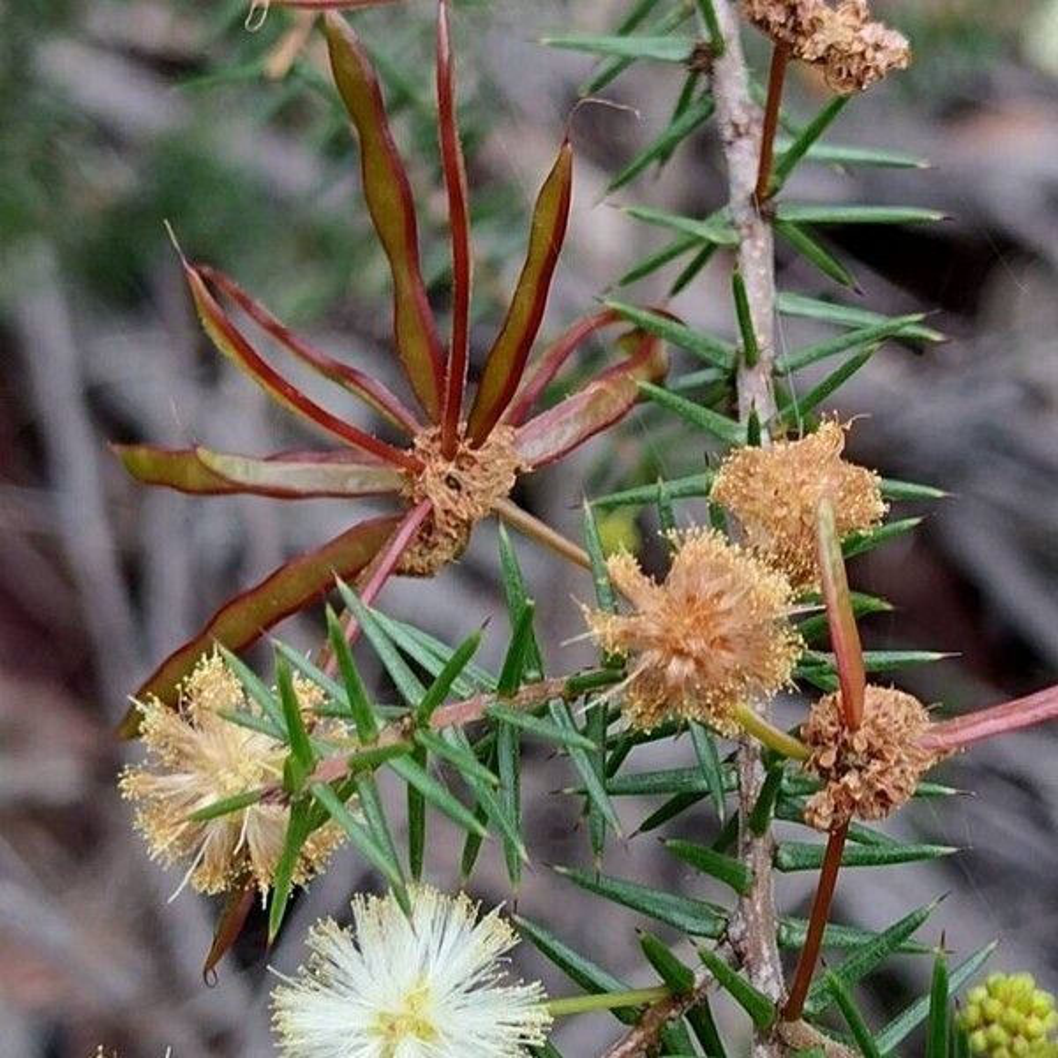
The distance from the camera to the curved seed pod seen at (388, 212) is 0.15m.
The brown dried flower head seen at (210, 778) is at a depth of 0.14m.
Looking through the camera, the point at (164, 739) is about 0.14m away.
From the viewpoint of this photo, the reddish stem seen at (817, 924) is 0.13m away.
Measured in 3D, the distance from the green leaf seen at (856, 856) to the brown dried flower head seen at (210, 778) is 0.04m.
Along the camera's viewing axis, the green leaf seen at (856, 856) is 0.15m out.
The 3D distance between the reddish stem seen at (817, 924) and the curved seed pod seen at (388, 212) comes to 0.05m.
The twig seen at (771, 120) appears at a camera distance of 0.16m.
